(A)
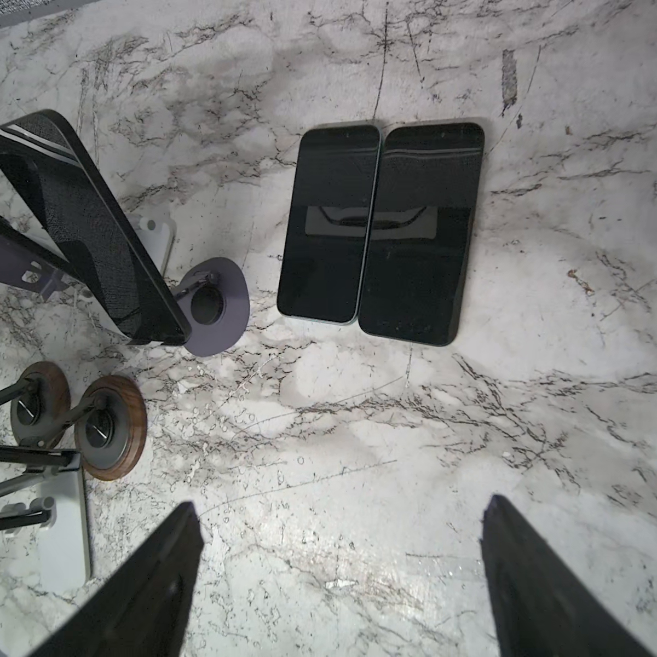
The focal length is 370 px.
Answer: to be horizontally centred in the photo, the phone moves left.
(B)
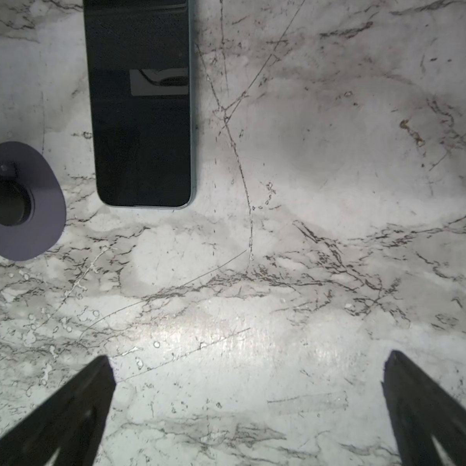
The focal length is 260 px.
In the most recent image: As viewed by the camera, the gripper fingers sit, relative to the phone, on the right.
